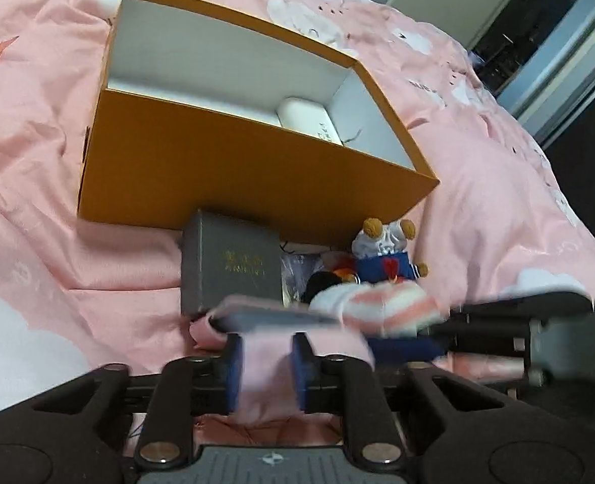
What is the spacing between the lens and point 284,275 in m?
0.319

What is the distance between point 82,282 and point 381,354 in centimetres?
20.8

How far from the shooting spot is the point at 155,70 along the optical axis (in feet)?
1.264

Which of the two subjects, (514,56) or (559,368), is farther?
(514,56)

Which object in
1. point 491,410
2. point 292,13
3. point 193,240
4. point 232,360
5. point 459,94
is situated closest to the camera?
point 491,410

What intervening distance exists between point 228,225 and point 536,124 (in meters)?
2.278

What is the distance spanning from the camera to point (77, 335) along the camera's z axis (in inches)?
6.42

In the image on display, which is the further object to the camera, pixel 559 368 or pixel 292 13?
pixel 292 13

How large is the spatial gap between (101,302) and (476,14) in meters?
2.788

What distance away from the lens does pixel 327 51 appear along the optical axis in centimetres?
42.7

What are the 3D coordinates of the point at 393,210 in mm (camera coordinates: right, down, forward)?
(94, -31, 360)

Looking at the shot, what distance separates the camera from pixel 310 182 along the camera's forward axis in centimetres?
29.4

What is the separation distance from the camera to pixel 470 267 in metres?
0.370

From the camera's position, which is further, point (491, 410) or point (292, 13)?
point (292, 13)

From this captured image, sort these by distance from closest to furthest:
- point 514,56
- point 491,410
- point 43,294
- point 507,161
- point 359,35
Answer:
point 491,410 → point 43,294 → point 507,161 → point 359,35 → point 514,56

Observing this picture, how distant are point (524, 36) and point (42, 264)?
493.0 centimetres

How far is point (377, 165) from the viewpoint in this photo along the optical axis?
0.976 feet

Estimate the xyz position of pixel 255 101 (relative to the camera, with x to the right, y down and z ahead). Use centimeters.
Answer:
(-5.3, -18.4, 46.8)

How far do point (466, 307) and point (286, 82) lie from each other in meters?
0.364

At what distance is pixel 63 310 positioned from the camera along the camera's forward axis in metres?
0.182

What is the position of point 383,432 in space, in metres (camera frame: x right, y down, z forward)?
(0.017, 0.037, 0.066)

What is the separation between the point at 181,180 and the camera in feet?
0.839

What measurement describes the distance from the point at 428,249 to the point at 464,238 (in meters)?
0.043
